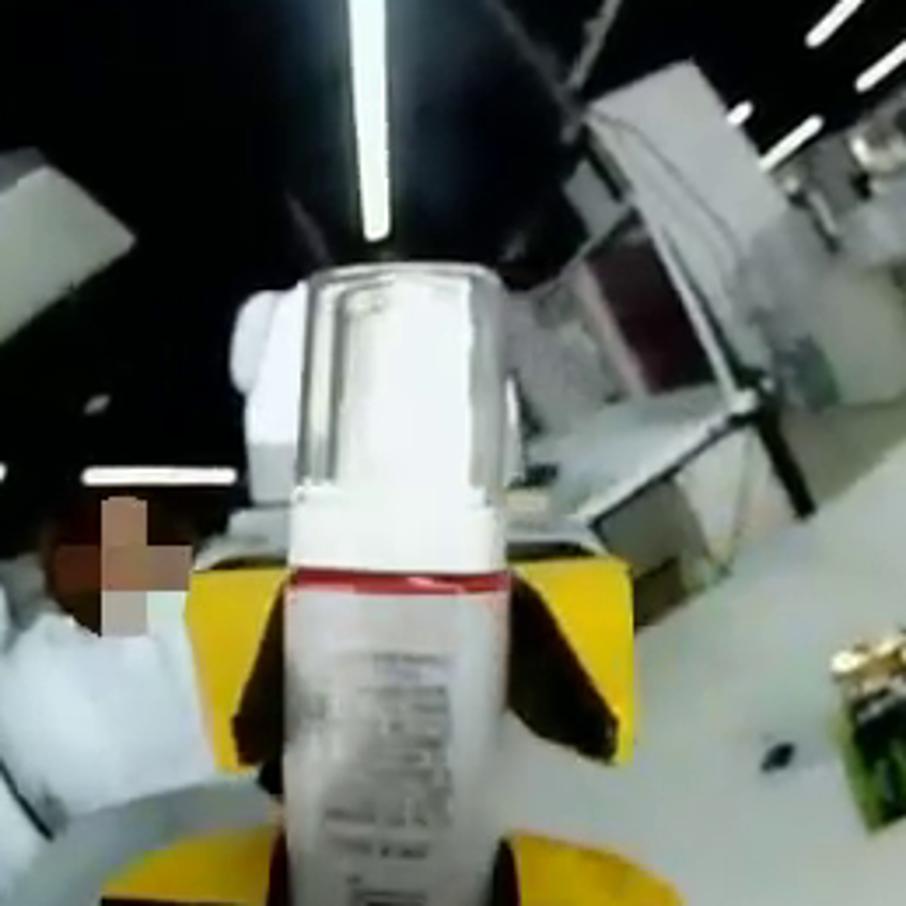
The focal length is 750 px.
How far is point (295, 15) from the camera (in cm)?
227.9
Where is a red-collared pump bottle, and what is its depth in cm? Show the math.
Position in the image: (397, 599)
Endpoints: (289, 668), (506, 675)
Span in the image = √((506 − 289)² + (675 − 668)²) = 217 px
Actual span ≈ 2.8 cm
Distance = focal length × actual span / span in the image = 750 × 2.8 / 217 = 9.7 cm
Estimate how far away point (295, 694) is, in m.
0.09
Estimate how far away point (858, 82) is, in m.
3.20
